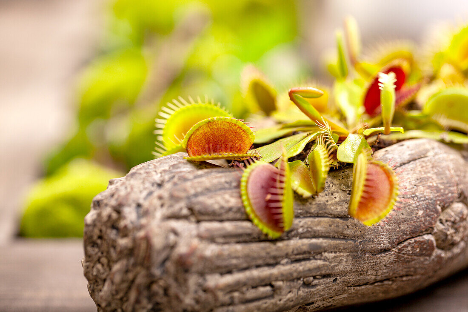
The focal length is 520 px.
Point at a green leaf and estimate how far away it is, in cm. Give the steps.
Position in the image: (310, 108)
Opposite edges: (291, 88), (346, 134)
Apparent size = √((346 − 291)² + (134 − 88)²) = 72 px
True size ≈ 2.2 cm
Depth = focal length × true size ÷ apparent size = 520 × 2.2 ÷ 72 = 15.9 cm
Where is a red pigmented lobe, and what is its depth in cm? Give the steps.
Position in the image: (375, 91)
Opposite edges: (365, 111), (401, 67)
Apparent size = √((401 − 365)² + (111 − 67)²) = 57 px
True size ≈ 2.0 cm
Depth = focal length × true size ÷ apparent size = 520 × 2.0 ÷ 57 = 18.2 cm
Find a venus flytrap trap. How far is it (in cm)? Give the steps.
Position in the image: (268, 196)
Opposite edges: (263, 161), (274, 237)
Apparent size = √((274 − 263)² + (237 − 161)²) = 77 px
True size ≈ 2.1 cm
Depth = focal length × true size ÷ apparent size = 520 × 2.1 ÷ 77 = 14.2 cm
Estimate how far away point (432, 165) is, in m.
0.171
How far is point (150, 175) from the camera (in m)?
0.148
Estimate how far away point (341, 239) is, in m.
0.151
